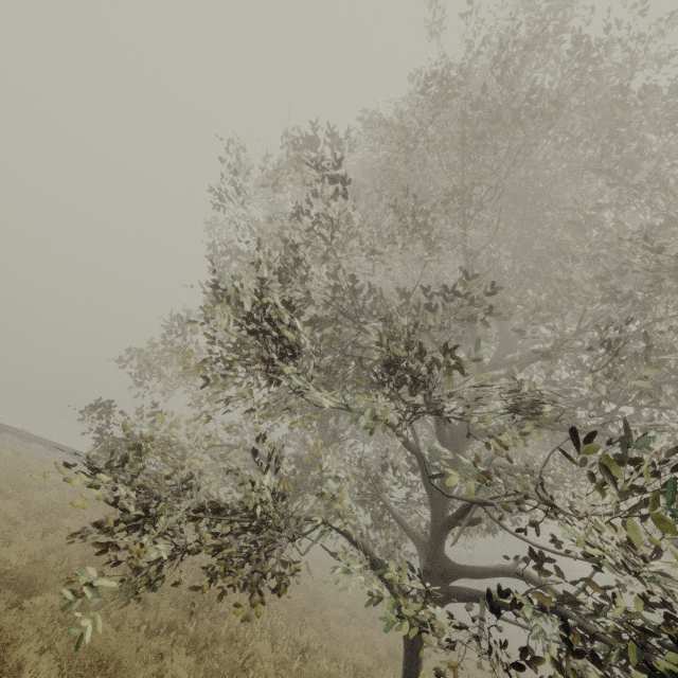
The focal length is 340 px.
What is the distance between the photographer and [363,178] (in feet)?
36.8

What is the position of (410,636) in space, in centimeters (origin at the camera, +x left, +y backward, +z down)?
(-85, -404, 354)

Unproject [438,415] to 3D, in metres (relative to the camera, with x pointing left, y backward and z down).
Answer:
(-1.31, -4.48, 1.02)

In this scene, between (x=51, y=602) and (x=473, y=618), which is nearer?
(x=473, y=618)

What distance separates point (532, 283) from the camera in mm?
8516

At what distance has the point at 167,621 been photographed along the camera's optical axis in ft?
21.8

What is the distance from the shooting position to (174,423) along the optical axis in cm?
584

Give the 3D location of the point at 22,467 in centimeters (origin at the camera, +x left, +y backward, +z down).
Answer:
(1102, -1181, 449)

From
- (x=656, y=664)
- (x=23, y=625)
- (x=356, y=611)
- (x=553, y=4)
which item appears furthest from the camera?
(x=356, y=611)

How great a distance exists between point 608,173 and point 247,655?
11805 mm

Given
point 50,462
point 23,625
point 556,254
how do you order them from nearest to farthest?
point 23,625 → point 556,254 → point 50,462

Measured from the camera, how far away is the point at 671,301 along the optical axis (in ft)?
20.3

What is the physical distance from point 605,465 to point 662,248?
3842 mm

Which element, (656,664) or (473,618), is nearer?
(656,664)

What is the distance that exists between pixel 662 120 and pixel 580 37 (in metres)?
2.63

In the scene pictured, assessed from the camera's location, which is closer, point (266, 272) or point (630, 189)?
point (266, 272)

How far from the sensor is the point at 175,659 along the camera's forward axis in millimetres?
4852

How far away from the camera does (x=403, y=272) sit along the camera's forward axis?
13.9 metres

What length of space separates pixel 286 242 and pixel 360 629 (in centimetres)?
1391

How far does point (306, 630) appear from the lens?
8734 mm

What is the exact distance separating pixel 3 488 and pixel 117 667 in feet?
25.4

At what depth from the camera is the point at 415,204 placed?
246 inches
